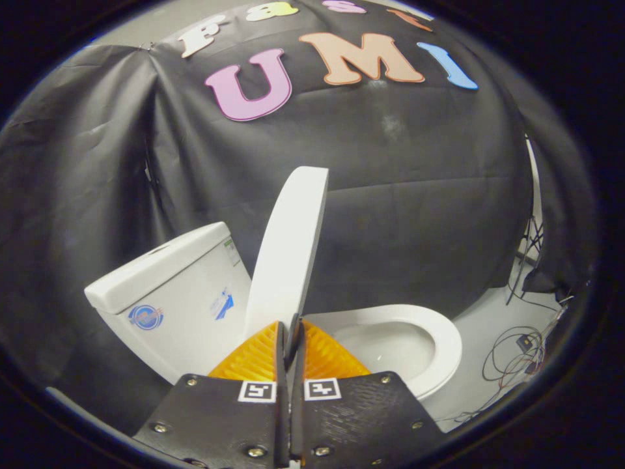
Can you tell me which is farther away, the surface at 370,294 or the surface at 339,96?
The surface at 370,294
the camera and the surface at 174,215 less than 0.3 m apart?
No
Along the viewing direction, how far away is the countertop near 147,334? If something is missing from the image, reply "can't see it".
can't see it
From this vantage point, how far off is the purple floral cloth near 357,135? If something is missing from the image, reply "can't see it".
can't see it
